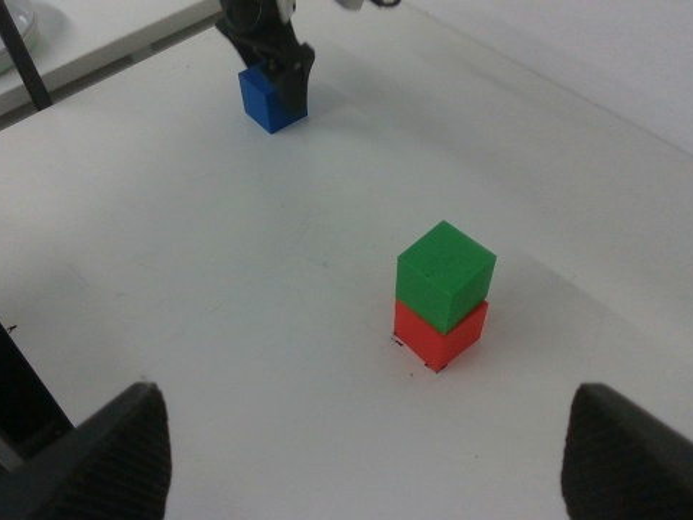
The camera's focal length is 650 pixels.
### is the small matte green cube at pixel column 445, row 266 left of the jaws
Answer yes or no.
No

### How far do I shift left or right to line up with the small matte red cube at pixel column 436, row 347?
Right 7 centimetres

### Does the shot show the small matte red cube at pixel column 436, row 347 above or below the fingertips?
Above

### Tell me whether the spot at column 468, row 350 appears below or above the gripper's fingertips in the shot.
Above

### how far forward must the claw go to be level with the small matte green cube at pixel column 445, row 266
32 centimetres

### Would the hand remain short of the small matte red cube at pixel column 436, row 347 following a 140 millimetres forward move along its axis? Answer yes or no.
Yes

